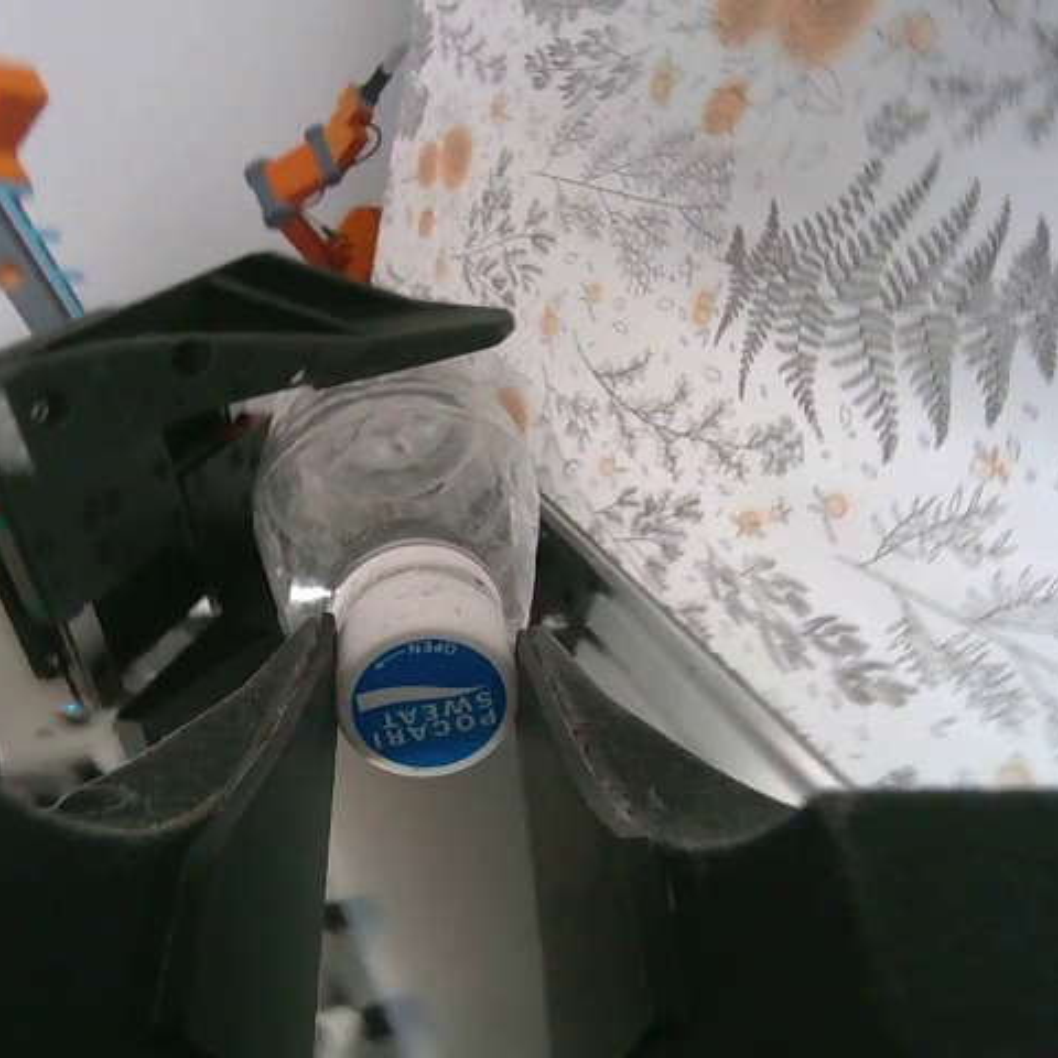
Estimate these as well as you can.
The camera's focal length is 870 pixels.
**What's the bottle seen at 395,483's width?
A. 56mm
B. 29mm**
A.

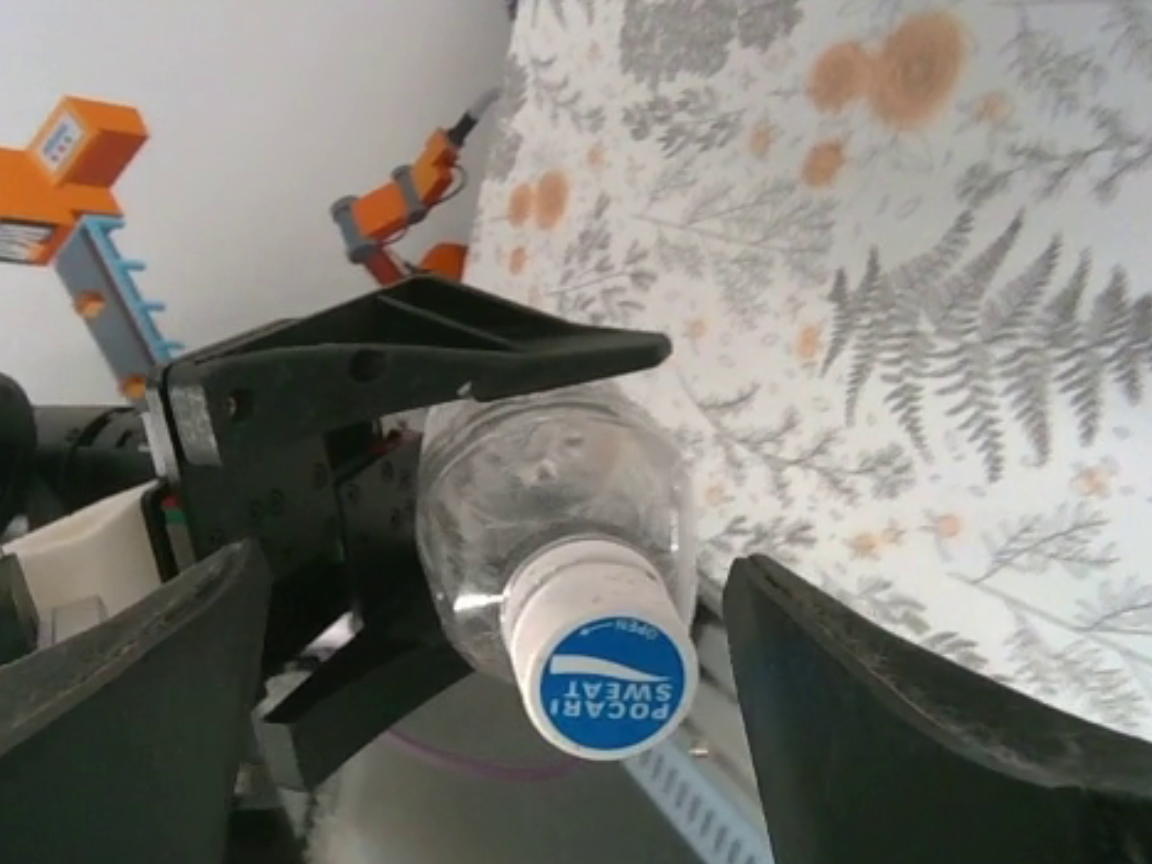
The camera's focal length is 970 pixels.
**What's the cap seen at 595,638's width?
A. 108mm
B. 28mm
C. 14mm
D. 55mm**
B.

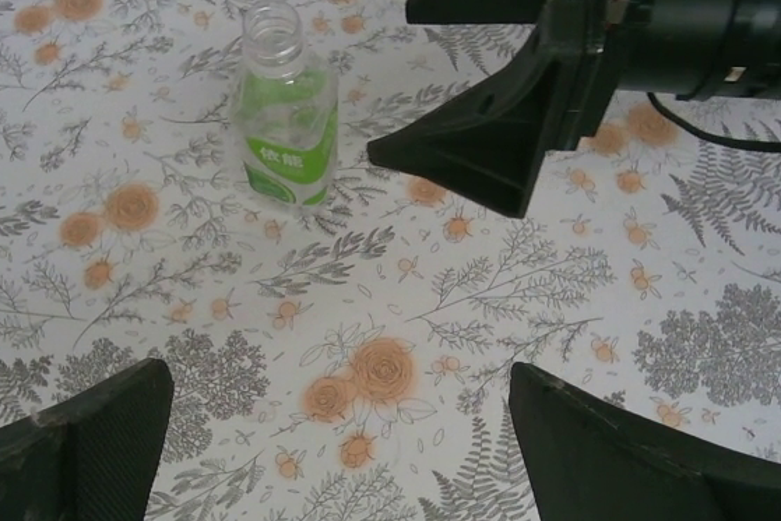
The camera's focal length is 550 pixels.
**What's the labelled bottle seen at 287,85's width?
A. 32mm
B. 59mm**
B.

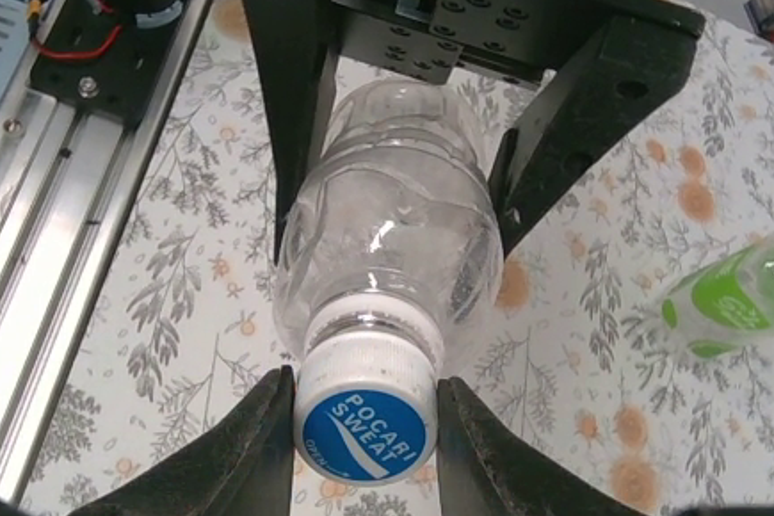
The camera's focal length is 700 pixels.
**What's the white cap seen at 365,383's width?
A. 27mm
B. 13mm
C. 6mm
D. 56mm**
A.

